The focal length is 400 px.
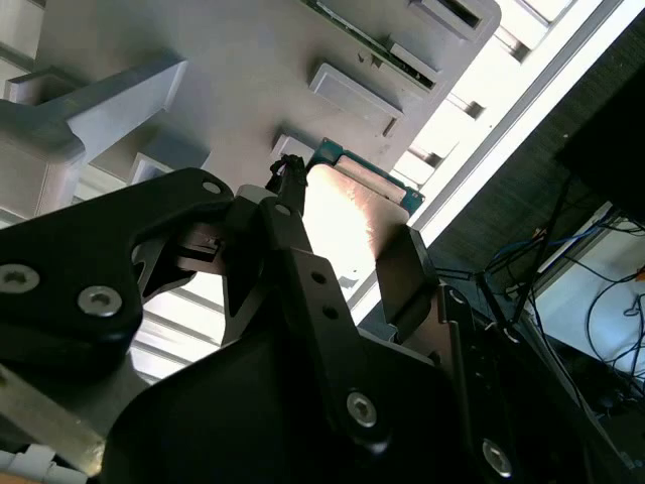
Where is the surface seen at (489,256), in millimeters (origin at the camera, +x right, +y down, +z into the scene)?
(568, 60, 1345)

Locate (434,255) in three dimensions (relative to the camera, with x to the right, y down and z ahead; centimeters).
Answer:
(38.1, 5.6, 133.9)

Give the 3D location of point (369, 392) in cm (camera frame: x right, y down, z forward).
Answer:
(0.8, 2.7, 6.9)

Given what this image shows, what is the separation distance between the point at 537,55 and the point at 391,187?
0.161m

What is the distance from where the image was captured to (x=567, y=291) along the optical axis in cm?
123.6

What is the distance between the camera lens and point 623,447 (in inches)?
62.17

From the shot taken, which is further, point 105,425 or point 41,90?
point 41,90

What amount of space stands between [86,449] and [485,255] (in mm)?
1411

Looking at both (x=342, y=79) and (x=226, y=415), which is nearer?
(x=226, y=415)

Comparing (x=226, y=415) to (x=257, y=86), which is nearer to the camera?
(x=226, y=415)

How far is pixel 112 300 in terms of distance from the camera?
6.7 centimetres

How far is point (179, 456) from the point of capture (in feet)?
0.176

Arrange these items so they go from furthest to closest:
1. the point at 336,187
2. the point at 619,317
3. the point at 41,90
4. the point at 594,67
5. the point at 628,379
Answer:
the point at 628,379, the point at 619,317, the point at 594,67, the point at 41,90, the point at 336,187

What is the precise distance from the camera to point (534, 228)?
1.285 metres

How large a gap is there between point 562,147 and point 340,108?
3.738 ft

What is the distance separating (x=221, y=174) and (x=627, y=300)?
4.811 feet

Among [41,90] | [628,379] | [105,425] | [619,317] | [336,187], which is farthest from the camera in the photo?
[628,379]

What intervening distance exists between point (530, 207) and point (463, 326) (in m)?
1.299

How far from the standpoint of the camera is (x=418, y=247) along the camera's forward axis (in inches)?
5.70

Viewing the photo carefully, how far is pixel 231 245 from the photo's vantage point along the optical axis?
0.363 ft

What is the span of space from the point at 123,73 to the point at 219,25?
6.9 centimetres

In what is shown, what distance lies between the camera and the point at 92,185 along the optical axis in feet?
0.918

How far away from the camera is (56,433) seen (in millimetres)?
61
